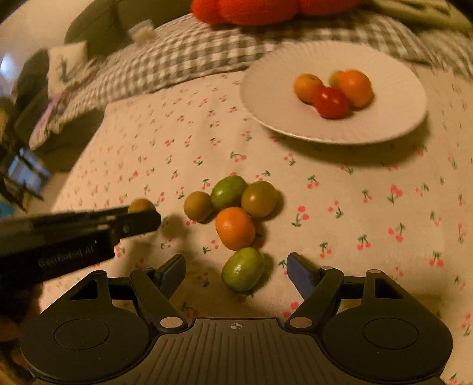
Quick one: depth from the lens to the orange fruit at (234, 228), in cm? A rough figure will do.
That's 16 centimeters.
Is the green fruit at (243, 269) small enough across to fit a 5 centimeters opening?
yes
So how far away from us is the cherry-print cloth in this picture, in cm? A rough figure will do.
The camera is 17 centimeters from the cherry-print cloth.
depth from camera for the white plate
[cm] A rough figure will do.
That's 23 centimeters.
